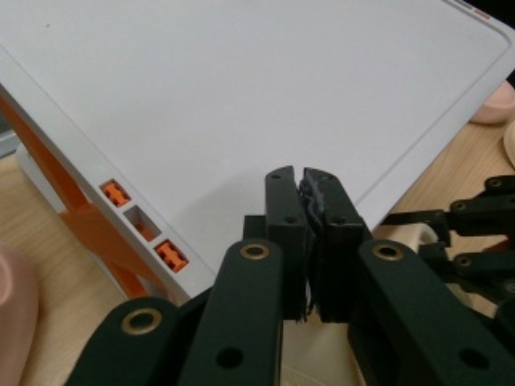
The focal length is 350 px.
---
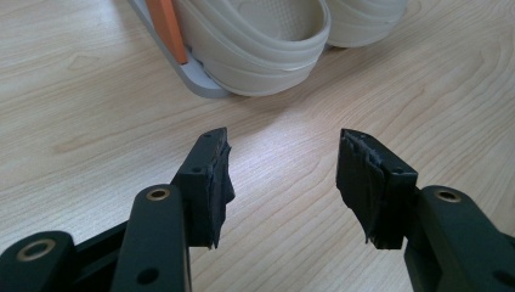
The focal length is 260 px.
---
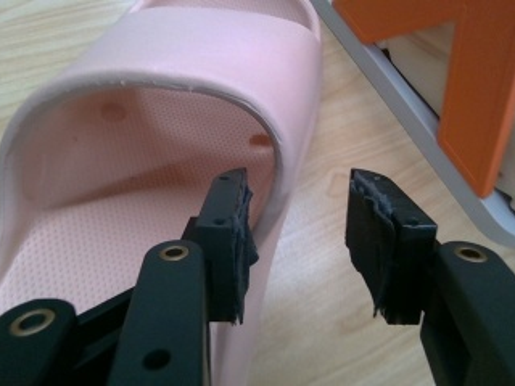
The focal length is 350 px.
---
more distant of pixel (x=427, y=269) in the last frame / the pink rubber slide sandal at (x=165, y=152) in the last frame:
The pink rubber slide sandal at (x=165, y=152) in the last frame
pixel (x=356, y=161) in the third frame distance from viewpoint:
0.184 m
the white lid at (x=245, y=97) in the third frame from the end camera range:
0.140 m
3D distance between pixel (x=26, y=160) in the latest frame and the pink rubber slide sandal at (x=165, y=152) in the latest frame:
0.055 m
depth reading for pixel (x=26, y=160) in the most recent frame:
0.109 m
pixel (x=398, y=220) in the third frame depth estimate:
0.077 m
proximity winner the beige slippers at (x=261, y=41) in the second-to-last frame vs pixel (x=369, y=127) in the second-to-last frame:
The beige slippers at (x=261, y=41) in the second-to-last frame
